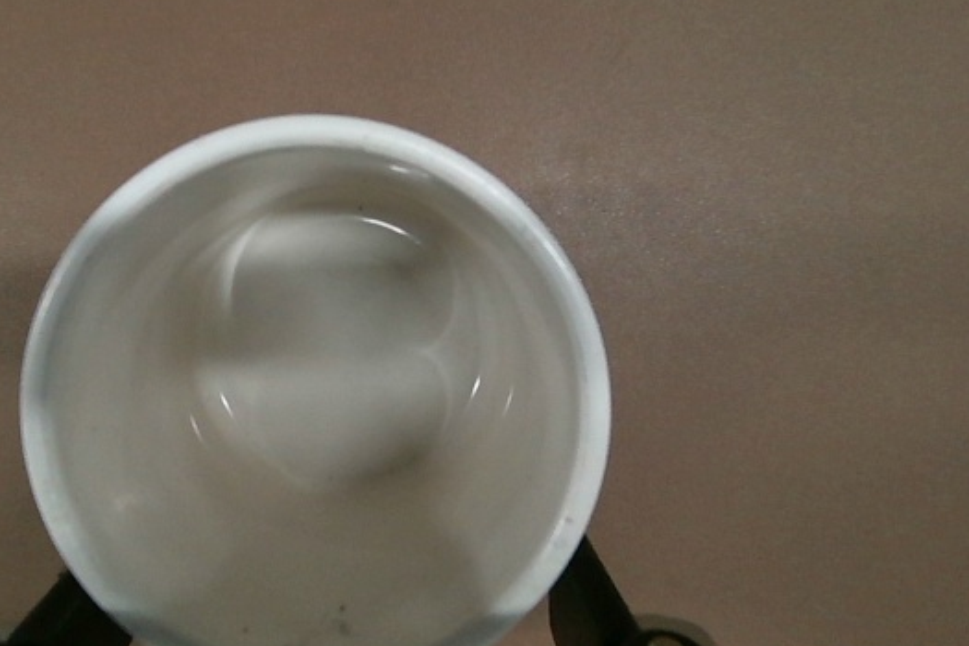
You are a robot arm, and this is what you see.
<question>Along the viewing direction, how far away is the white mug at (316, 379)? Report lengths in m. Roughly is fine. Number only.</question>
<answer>0.20</answer>
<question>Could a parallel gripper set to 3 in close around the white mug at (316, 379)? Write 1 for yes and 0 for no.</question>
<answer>0</answer>
